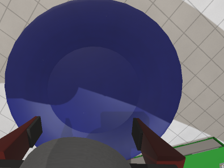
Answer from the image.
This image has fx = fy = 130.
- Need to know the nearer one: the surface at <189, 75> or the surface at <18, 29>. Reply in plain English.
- The surface at <18, 29> is nearer the lens.
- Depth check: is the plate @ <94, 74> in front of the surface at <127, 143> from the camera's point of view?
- yes
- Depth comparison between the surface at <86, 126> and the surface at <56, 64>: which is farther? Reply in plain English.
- The surface at <86, 126>.
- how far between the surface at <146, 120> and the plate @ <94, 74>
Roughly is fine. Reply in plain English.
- ~0.09 m
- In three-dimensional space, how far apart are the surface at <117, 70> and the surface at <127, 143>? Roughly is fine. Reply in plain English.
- I get 0.10 m.
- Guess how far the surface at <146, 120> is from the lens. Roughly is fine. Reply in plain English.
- The surface at <146, 120> sits about 0.18 m away.
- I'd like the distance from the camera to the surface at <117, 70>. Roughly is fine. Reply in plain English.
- It's 0.17 m away.
